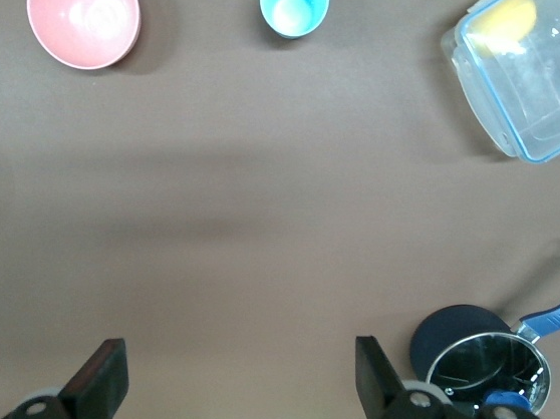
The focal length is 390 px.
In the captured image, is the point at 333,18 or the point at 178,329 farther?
the point at 178,329

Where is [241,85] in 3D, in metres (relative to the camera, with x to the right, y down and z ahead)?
(-0.053, -0.170, 0.529)

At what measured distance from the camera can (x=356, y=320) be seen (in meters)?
0.616

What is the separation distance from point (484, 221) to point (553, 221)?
0.101 meters

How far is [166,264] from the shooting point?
59.1cm

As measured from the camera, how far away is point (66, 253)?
58.7 centimetres

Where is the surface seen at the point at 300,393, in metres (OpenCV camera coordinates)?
(0.034, 0.305, 0.649)

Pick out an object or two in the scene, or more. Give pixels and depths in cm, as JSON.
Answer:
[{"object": "dark pot", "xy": [482, 355], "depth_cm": 54.9}]

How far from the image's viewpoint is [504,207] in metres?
0.572

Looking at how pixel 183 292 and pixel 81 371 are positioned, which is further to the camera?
pixel 183 292

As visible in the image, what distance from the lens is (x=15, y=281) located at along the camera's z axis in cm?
59.9

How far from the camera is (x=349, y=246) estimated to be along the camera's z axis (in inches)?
23.05

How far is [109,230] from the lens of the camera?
57.8 centimetres

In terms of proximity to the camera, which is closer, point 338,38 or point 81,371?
point 81,371

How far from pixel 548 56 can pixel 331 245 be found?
365mm

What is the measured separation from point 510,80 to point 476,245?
23.7cm

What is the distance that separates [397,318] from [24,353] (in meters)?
0.611

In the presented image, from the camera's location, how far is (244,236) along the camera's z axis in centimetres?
58.0
